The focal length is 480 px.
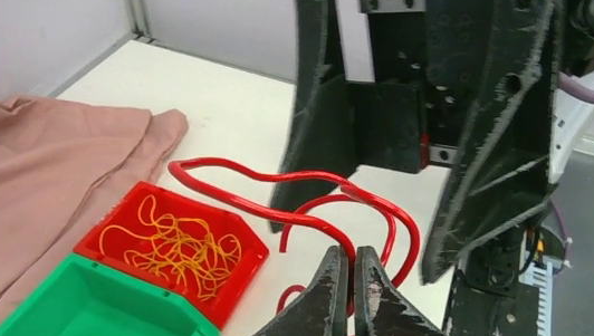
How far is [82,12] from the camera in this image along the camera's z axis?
91.4 cm

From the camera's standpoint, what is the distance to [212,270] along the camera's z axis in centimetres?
60.9

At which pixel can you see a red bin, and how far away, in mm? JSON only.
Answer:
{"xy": [235, 285], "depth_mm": 567}

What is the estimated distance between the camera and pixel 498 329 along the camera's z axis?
562mm

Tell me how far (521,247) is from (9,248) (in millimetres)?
659

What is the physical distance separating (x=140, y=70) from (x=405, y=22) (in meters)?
0.776

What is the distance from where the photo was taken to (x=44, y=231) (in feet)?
2.104

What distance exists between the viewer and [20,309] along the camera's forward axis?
0.501 m

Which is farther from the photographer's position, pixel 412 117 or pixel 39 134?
pixel 39 134

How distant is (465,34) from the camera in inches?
8.17

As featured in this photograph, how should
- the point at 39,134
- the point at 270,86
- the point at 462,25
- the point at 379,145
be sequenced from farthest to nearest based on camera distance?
1. the point at 270,86
2. the point at 39,134
3. the point at 379,145
4. the point at 462,25

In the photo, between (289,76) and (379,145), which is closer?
(379,145)

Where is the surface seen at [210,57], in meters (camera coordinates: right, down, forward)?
(-0.177, -0.231, 1.053)

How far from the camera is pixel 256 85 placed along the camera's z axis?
90.9cm

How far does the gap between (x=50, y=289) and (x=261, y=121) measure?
0.422 m

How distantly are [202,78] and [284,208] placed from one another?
0.730m

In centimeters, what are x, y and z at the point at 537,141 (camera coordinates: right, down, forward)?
(10.3, -1.2, 19.6)

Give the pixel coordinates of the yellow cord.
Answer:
(172, 247)

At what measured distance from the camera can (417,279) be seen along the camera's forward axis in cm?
62.0
